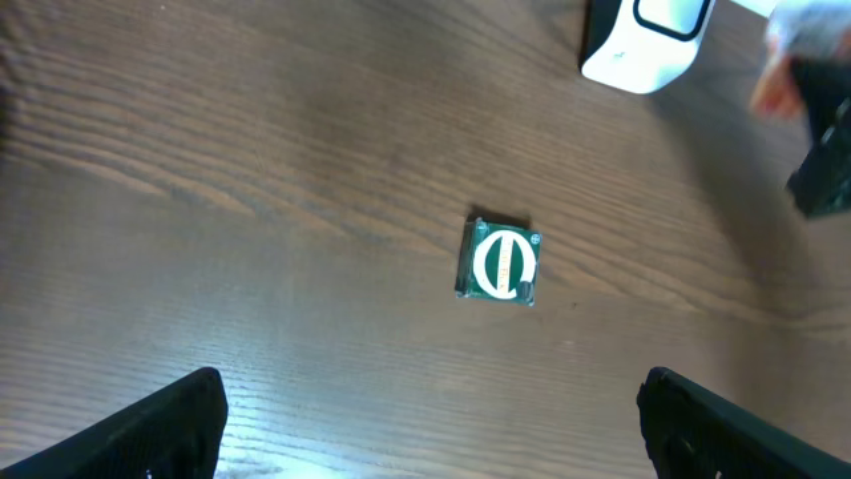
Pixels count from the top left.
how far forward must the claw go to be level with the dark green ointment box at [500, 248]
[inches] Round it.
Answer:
10 inches
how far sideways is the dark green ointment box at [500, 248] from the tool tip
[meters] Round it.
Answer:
right: 0.06 meters
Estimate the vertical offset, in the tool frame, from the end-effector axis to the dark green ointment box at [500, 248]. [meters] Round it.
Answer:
down: 0.09 meters
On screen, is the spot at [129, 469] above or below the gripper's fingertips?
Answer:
below
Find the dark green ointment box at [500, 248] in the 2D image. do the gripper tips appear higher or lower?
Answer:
lower
